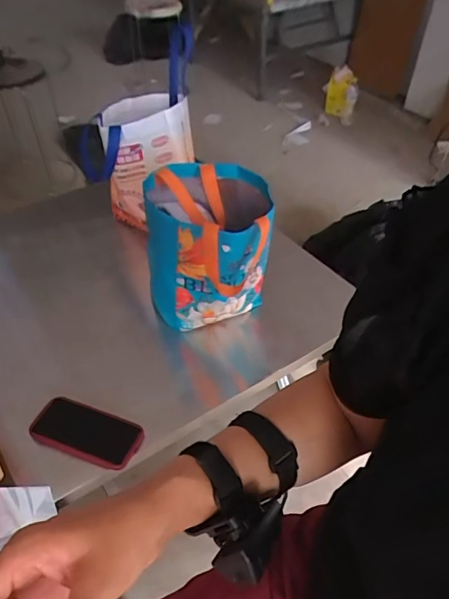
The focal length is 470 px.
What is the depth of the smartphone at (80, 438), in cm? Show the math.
Edge pixels: (38, 414), (137, 452)
Physical span parallel to the image plane ≈ 16.9 cm
Apparent span = √((137 - 38)² + (452 - 414)²) = 106 px
Depth = focal length · physical span / apparent span = 470 · 16.9 / 106 = 74.9 cm
